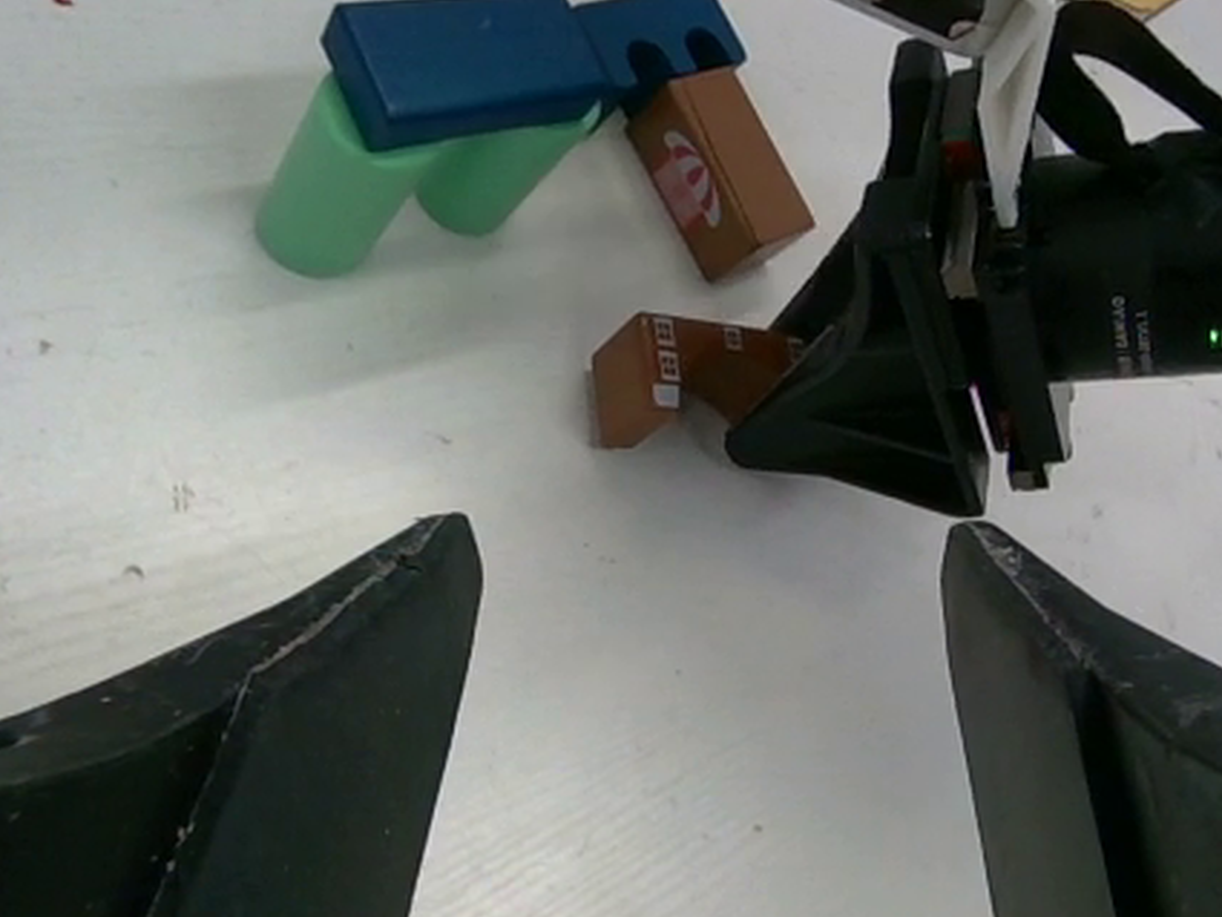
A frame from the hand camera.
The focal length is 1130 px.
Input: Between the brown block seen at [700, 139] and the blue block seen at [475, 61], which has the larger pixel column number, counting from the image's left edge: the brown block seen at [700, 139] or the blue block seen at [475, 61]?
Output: the brown block
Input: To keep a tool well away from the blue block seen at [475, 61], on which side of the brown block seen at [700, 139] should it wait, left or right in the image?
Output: right
